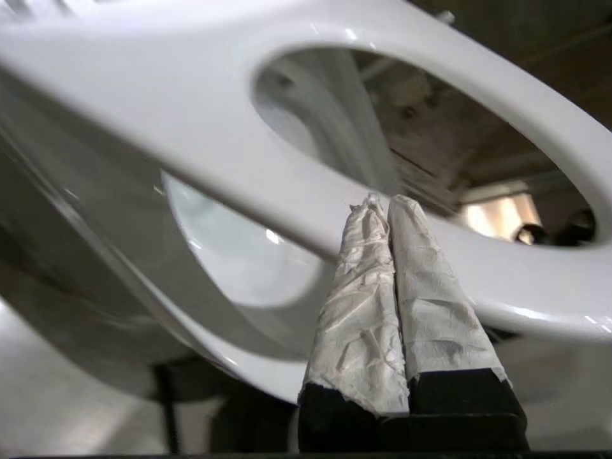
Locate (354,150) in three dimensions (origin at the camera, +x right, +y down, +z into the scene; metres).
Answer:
(0.066, -0.106, 0.552)

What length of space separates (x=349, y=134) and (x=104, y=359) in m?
0.532

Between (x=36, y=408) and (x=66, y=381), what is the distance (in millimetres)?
48

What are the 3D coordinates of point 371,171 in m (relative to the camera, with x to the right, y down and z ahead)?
(0.092, -0.080, 0.569)

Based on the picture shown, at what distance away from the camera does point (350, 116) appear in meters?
0.536

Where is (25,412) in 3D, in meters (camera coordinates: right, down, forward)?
(-0.399, 0.262, 0.618)

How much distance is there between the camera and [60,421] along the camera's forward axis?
0.642m

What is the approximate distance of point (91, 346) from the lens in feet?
2.258

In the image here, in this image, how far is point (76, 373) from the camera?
2.197 feet

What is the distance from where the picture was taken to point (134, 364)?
715 mm

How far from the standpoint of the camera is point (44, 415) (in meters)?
0.632

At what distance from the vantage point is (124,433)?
66.8cm

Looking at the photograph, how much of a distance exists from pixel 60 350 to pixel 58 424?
0.107 metres

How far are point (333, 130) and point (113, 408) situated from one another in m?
0.561

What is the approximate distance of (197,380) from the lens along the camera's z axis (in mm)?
741

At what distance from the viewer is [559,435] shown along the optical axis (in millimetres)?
342
